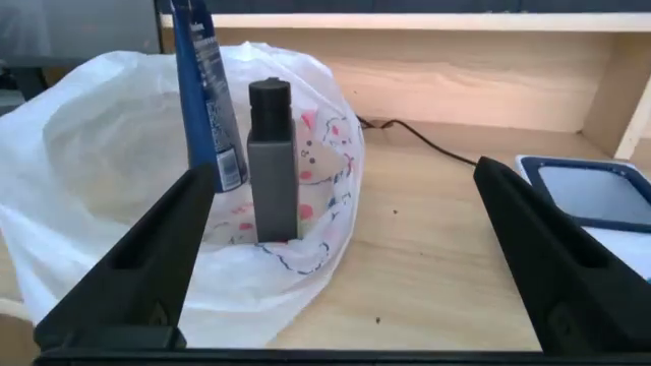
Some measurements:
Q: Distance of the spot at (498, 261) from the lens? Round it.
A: 11 inches
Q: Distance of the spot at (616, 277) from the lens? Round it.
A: 3 inches
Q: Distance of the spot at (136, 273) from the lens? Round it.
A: 3 inches
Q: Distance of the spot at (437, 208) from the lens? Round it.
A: 14 inches
